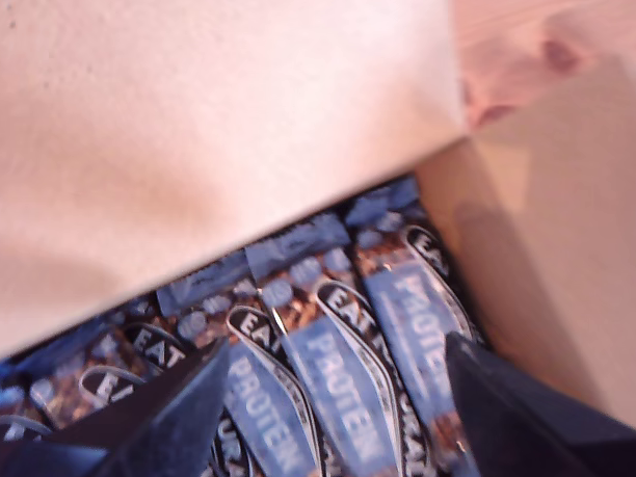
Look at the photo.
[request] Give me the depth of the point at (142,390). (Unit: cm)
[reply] Approximately 9.8 centimetres
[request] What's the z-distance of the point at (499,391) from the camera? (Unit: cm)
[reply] Approximately 9.7 centimetres
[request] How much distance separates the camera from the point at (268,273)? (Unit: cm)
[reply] Approximately 20.3 centimetres
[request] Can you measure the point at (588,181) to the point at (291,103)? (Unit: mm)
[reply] Approximately 94 millimetres
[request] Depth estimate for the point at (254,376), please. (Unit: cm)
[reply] Approximately 20.9 centimetres
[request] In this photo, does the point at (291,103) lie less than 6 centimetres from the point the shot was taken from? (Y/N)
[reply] N
